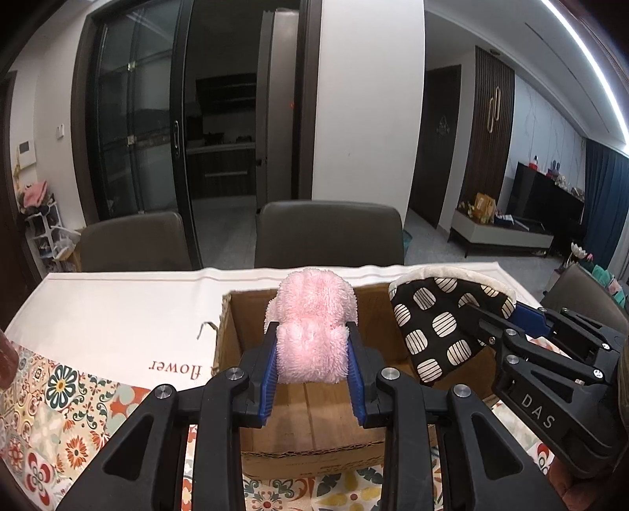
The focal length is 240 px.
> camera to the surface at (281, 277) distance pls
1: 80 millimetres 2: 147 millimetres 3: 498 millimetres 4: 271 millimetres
3
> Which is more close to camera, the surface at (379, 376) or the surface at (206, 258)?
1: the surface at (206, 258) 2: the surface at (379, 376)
2
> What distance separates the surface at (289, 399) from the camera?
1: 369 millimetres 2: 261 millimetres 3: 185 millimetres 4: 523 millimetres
2
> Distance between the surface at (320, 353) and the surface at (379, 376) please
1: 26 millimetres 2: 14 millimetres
1
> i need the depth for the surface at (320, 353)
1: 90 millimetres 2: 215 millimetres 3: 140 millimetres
1
